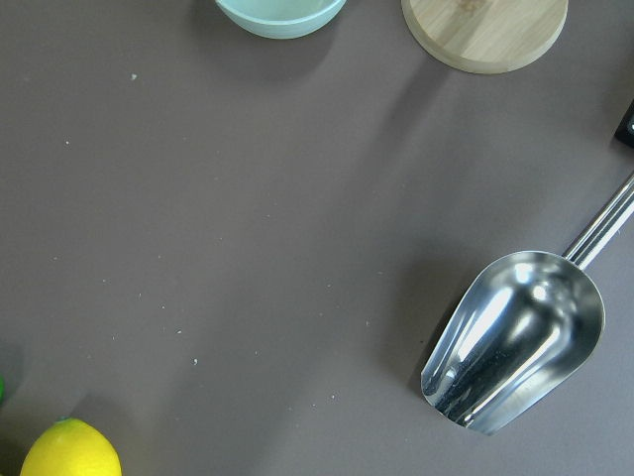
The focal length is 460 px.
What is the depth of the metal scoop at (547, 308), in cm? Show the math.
Physical size ~ 9.3 cm
Edges: (506, 256), (586, 358)
Apparent size = sqrt((586 - 506)**2 + (358 - 256)**2) = 130 px
Depth = focal length * physical size / apparent size = 460 * 9.3 / 130 = 32.9 cm
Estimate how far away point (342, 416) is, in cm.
36.1
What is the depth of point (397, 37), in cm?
41.7
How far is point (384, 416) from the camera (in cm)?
36.1
